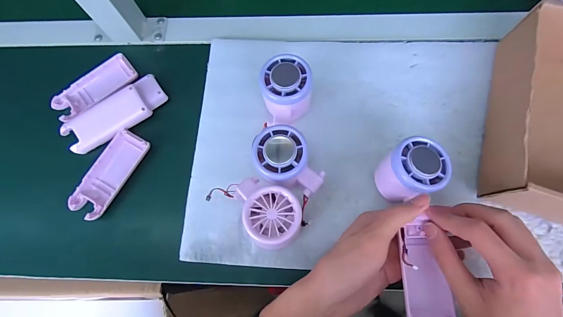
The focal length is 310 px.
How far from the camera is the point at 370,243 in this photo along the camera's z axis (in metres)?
0.259

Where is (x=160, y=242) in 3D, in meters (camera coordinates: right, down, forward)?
(-0.171, 0.119, 0.437)

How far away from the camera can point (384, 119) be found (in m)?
0.354

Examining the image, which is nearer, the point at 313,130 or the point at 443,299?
the point at 443,299

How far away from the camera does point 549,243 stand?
306 mm

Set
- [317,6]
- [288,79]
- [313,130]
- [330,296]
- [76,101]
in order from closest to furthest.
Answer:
[330,296]
[288,79]
[313,130]
[76,101]
[317,6]

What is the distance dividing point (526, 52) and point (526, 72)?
0.025m

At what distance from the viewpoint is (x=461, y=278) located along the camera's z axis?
0.826 feet

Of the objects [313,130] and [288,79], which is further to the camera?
[313,130]

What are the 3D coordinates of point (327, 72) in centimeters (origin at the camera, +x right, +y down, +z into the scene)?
(5.6, -10.4, 37.1)

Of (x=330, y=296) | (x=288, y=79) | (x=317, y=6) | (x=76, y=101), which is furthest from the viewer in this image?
(x=317, y=6)

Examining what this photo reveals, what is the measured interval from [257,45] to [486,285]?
35.0 centimetres

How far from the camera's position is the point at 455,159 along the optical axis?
33.7 cm

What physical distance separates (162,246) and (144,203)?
9.3 cm

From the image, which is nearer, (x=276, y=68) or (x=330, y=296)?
(x=330, y=296)

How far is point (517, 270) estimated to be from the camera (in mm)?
217

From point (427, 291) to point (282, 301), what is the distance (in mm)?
130

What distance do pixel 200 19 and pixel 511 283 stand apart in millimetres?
445

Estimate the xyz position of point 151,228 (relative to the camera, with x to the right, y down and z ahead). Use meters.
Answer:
(-0.178, 0.096, 0.423)

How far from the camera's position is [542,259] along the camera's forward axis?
22.6 centimetres

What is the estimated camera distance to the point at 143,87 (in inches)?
14.59

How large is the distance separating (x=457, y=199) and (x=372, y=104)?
0.458 ft

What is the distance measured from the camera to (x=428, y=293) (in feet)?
0.889
